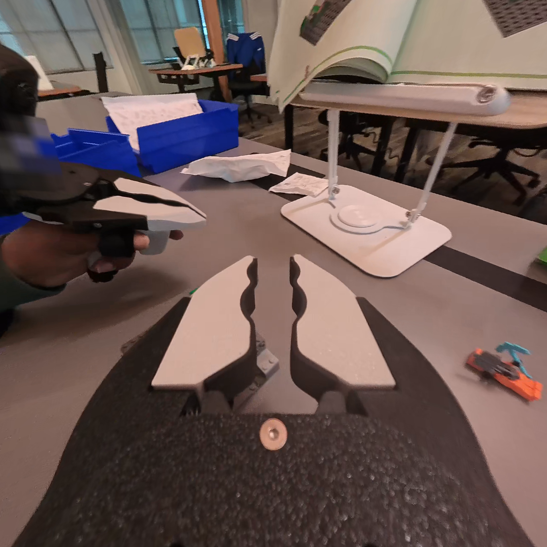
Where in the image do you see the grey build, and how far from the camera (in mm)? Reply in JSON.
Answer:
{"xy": [266, 361], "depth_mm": 197}

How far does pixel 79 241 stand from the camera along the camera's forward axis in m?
0.215

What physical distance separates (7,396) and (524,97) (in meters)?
0.502

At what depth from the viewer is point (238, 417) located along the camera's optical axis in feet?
0.172

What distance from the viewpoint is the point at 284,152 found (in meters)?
0.583

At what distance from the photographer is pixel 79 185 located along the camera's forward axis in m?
0.200

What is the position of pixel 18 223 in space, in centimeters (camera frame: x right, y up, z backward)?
(-40.7, 7.9, -36.7)

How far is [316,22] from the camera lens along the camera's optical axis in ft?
0.747

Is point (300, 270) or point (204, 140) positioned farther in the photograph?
point (204, 140)

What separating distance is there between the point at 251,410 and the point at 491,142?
2.431 m

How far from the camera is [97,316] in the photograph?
0.858 ft

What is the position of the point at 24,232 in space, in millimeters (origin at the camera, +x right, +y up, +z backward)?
(-226, 38, -209)

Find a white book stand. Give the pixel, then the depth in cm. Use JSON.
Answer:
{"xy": [367, 230], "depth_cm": 33.6}

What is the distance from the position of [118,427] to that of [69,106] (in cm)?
173.2

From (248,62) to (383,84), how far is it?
448.4 cm

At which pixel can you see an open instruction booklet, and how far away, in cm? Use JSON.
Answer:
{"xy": [385, 44], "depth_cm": 19.7}

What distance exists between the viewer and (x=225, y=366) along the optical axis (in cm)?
6.8

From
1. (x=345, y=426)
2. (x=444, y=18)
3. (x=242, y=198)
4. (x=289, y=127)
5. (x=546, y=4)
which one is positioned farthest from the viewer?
(x=289, y=127)

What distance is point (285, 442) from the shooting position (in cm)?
4.9

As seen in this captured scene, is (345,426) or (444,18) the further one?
(444,18)
